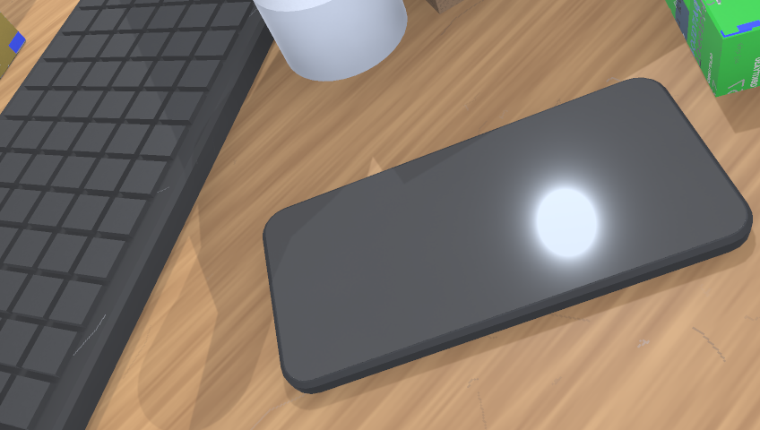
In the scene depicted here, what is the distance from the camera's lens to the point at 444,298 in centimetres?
22.2

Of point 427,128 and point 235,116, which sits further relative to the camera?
point 235,116

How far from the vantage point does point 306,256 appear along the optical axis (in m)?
0.247

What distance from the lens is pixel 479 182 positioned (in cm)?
24.3

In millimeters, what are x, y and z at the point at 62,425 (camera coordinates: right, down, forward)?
(-106, 70, 233)

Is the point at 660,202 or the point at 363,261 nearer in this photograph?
the point at 660,202

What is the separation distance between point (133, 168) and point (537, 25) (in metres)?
0.177

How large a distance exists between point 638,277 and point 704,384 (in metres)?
0.035

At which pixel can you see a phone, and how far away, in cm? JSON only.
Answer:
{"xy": [496, 234], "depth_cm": 23.0}

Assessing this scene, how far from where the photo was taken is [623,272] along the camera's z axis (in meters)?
0.209

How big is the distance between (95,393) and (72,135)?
12.5cm

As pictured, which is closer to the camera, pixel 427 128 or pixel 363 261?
pixel 363 261

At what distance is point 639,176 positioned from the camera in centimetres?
22.6

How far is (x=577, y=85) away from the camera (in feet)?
0.870

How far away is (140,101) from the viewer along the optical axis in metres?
0.312

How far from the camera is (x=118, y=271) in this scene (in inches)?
10.33

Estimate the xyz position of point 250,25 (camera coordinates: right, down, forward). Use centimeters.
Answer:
(-6.0, -8.8, 32.4)

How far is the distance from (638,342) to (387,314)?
7.6 centimetres
